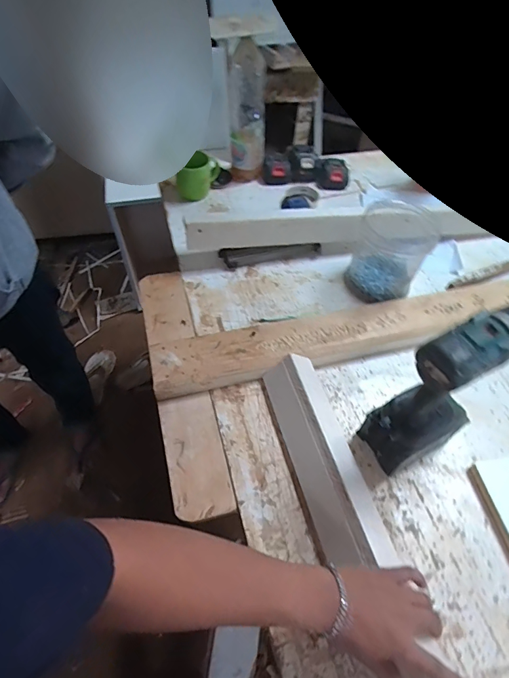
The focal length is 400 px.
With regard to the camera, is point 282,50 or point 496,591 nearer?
point 496,591

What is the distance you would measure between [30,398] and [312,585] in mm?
1487

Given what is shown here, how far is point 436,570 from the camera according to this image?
52.8 centimetres

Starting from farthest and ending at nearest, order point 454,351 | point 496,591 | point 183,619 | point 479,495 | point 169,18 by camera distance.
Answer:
point 169,18 → point 479,495 → point 496,591 → point 454,351 → point 183,619

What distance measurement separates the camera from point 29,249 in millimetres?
794

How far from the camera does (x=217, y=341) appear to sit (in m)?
0.712

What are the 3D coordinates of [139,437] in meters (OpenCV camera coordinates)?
(-0.463, 0.394, 1.598)

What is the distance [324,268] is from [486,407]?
1.365 feet

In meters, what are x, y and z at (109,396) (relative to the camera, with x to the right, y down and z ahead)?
(-0.573, 0.227, 1.574)

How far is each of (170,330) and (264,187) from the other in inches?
21.35

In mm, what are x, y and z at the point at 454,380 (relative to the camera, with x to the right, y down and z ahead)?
(203, 42, 402)

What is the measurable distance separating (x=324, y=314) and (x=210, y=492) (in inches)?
15.82

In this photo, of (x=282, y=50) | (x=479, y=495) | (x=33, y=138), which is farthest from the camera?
(x=282, y=50)

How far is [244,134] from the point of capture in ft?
3.224

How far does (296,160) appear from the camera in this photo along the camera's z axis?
106.6 centimetres

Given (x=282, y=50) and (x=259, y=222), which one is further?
(x=282, y=50)

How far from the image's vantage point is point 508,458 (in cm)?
63.1

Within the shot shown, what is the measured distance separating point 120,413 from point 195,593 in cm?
135.8

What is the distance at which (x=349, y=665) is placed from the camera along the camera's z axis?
18.21 inches

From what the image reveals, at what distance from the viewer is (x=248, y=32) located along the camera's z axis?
850mm

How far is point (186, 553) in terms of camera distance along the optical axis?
32.4 cm

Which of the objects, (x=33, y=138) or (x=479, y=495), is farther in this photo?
(x=33, y=138)

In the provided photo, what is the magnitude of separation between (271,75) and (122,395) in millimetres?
2143
